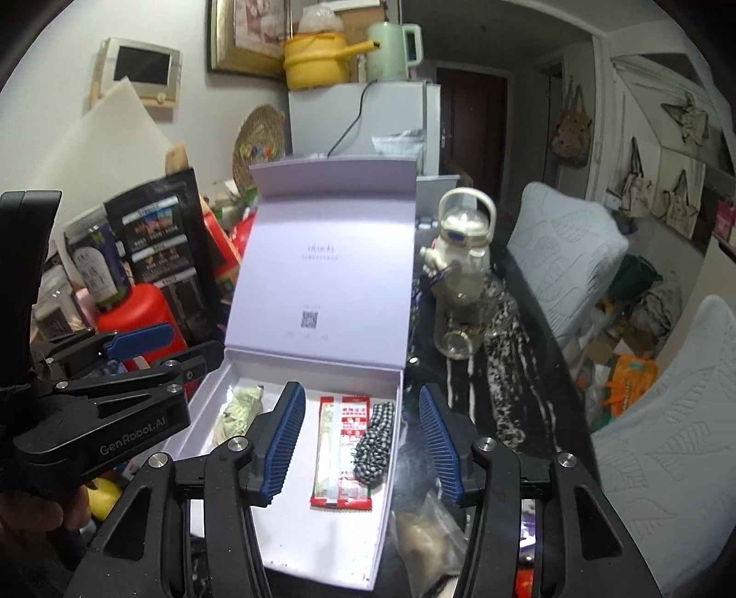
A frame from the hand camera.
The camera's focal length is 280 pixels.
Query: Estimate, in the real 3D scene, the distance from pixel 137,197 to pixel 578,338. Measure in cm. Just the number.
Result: 181.9
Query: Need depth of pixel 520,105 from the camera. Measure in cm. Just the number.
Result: 231.2
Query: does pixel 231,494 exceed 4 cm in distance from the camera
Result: yes
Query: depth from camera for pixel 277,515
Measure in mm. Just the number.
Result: 215
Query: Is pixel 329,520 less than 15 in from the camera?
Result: yes
